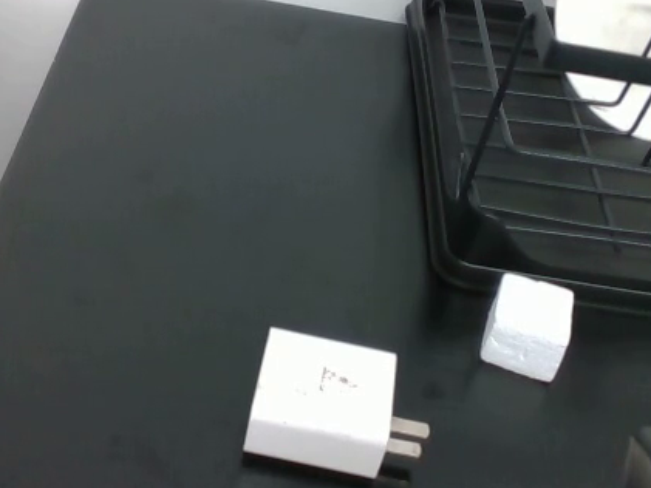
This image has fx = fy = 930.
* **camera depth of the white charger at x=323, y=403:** 0.357 meters.
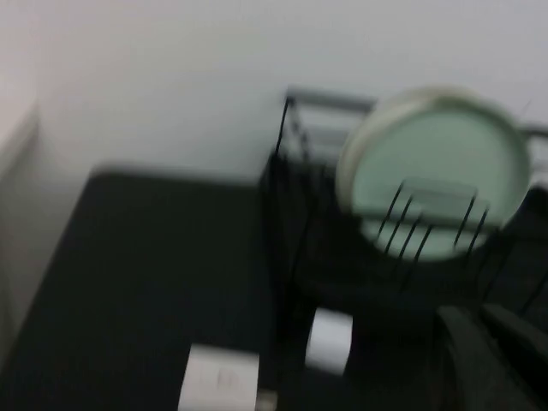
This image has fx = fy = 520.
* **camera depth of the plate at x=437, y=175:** 0.581 meters.
